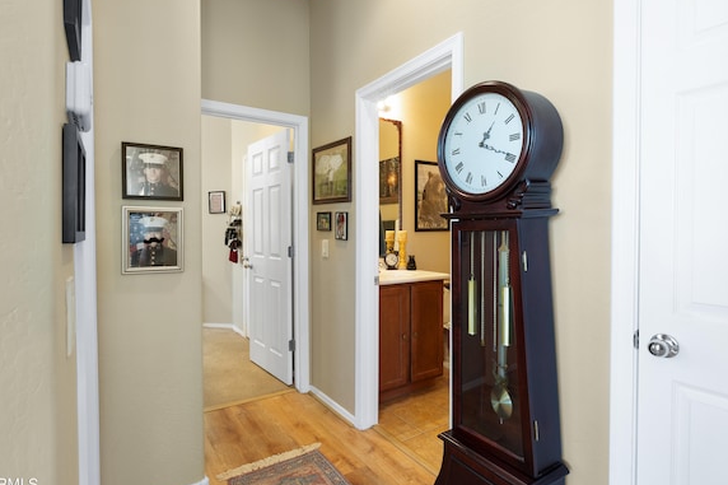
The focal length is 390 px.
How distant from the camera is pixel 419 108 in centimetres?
400

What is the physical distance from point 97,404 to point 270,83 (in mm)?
2361

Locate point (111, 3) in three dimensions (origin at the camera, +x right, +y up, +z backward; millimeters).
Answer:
(-1214, 1150, -1825)

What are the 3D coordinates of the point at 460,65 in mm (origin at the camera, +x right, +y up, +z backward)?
(457, 845, -1861)

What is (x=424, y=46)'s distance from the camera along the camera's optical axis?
210 centimetres

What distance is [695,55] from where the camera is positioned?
1.14 metres

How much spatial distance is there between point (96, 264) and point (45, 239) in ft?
5.14

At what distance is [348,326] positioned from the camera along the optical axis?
9.14ft

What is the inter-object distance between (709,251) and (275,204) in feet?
9.67

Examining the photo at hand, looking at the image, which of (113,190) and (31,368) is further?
(113,190)

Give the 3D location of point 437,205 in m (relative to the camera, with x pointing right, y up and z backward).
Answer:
(0.76, 0.39, -4.08)

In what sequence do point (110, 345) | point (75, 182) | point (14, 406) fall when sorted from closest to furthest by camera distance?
point (14, 406) → point (75, 182) → point (110, 345)

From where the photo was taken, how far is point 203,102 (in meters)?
2.66

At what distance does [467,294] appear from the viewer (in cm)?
158

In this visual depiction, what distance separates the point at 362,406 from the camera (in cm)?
267

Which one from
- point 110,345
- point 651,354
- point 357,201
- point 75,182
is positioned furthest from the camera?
point 357,201

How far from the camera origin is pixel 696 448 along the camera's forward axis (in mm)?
1163

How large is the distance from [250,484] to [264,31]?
9.99 ft

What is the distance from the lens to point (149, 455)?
77.0 inches

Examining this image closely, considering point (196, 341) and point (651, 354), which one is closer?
point (651, 354)

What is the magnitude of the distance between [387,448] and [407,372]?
73 cm

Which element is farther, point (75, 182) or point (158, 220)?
point (158, 220)

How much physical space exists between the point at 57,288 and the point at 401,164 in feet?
11.7
